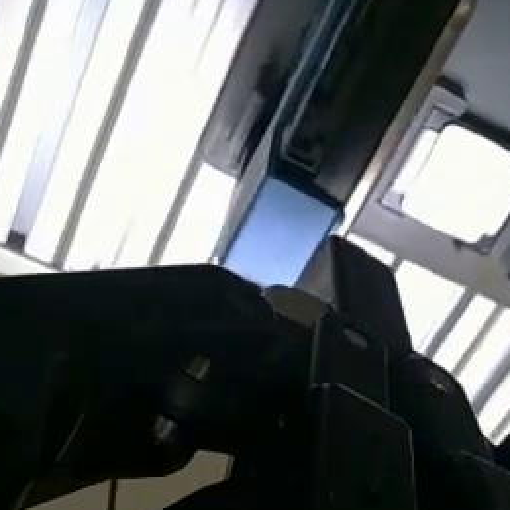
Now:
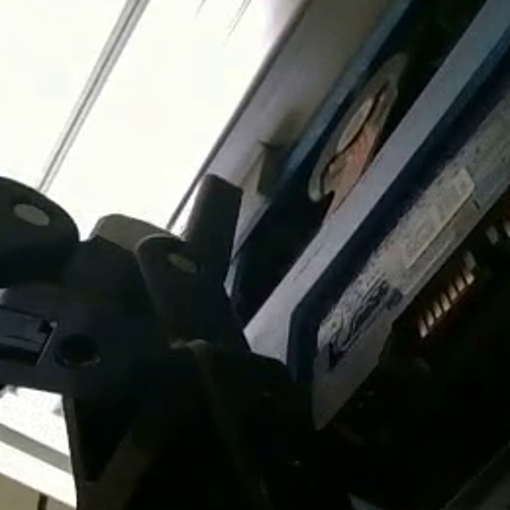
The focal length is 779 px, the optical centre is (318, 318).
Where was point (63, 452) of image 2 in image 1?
hidden
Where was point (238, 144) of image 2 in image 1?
[243, 72]
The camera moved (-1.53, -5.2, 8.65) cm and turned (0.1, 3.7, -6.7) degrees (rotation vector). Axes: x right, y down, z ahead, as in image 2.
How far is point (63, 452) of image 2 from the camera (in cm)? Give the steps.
In image 1: hidden, so can't triangulate
Estimated depth ≈ 28.2 cm
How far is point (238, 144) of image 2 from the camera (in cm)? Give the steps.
In image 1: (243, 72)
Lens distortion: small
With the camera's turn undone = (243, 72) rotated by (-0.1, -3.7, 6.7) degrees = (221, 62)
Shift in y = 62 - 144 = -82 px
Pixels from centre = 62 - 318 = -256 px
Depth = (focal length × move down - pixels from centre × move ahead) / shift = (779 × (-5.2) - (-256) × 8.65) / (-82) = (-4050.8 - (-2214.4)) / (-82) = -1836.4 / (-82) = 22.4 cm
